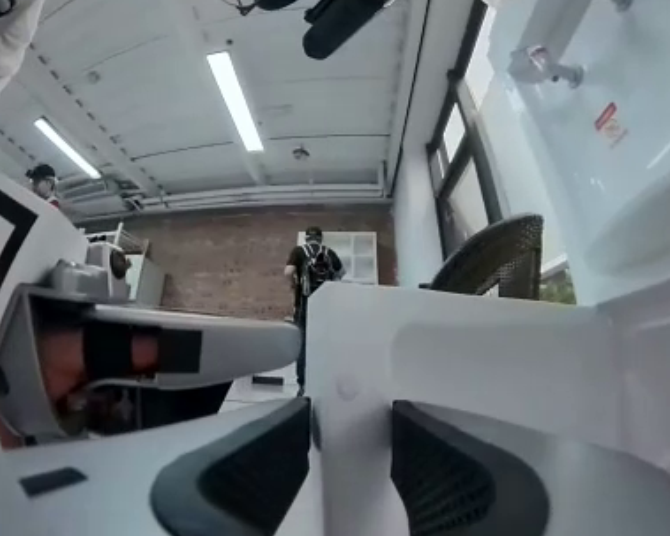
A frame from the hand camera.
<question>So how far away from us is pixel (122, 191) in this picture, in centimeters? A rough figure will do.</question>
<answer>Approx. 372 cm</answer>
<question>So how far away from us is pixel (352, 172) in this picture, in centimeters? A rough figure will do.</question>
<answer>Approx. 370 cm</answer>
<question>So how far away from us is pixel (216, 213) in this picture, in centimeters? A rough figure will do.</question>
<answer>Approx. 400 cm</answer>
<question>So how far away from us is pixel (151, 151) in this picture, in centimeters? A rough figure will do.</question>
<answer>Approx. 319 cm</answer>
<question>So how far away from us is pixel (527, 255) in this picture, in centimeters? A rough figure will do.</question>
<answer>Approx. 49 cm</answer>
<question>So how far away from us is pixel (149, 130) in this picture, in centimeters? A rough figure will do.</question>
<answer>Approx. 283 cm</answer>
